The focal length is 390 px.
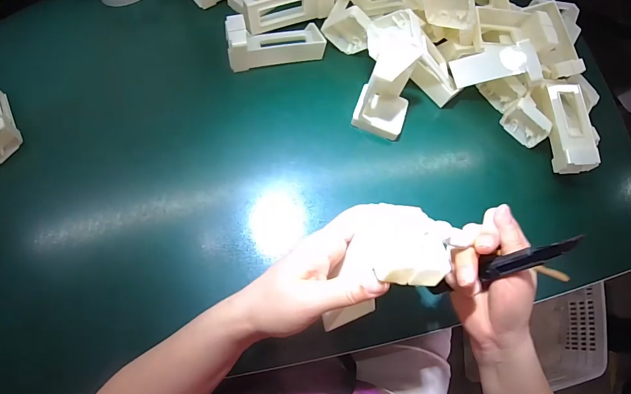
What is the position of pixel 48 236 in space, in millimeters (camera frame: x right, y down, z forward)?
(-292, 29, 354)

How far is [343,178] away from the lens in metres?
0.412

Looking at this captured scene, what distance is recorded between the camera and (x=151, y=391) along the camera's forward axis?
25.9 centimetres

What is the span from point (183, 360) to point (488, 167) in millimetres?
384

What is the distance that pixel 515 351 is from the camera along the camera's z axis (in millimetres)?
277

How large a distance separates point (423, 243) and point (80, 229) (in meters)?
0.340

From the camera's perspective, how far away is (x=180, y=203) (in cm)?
38.5

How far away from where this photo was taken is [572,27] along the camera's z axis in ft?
1.700

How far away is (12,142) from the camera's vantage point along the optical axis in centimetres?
37.7

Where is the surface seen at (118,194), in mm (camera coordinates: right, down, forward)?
(-209, -11, 382)

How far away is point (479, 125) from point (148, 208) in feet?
1.295

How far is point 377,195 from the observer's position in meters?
0.409

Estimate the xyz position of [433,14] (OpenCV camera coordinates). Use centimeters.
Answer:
(13.2, -21.5, 40.1)

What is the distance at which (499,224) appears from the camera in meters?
0.264

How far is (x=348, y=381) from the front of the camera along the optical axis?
40.6 centimetres
